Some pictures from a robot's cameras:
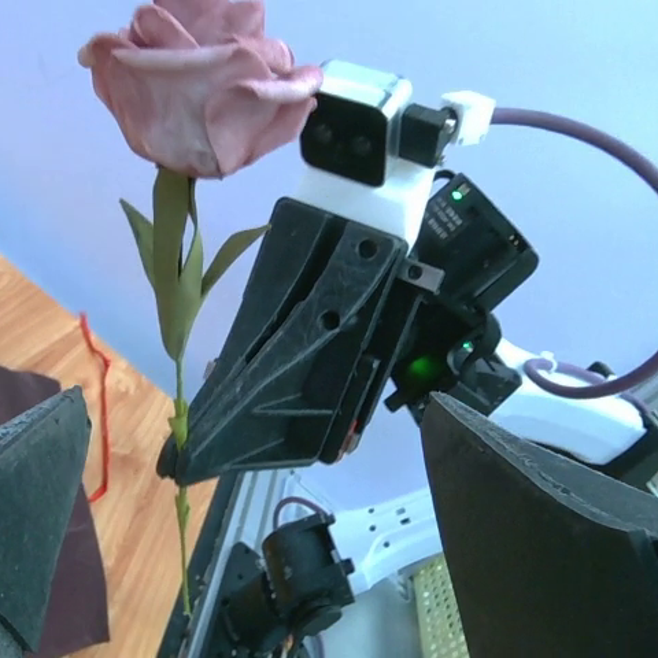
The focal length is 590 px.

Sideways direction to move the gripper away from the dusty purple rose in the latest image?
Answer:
right
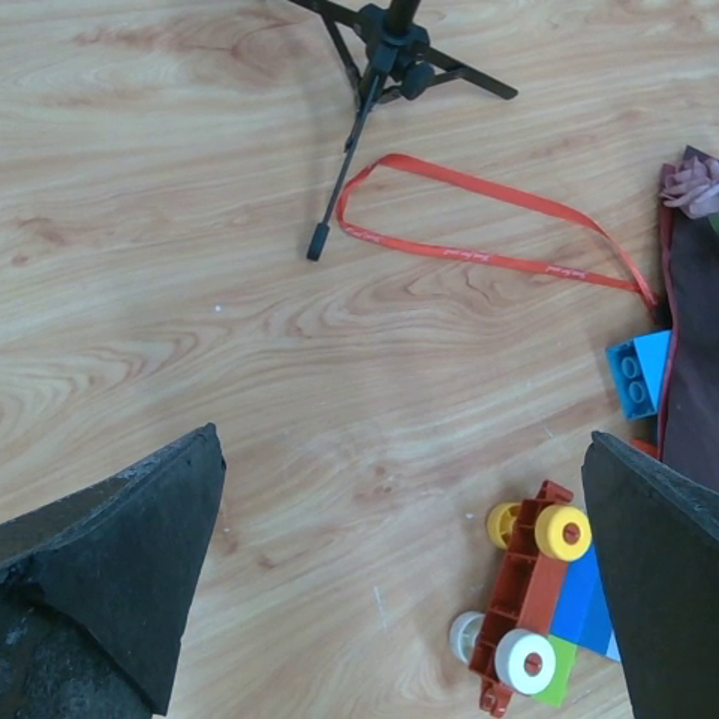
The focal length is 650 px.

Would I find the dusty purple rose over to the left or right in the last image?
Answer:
right
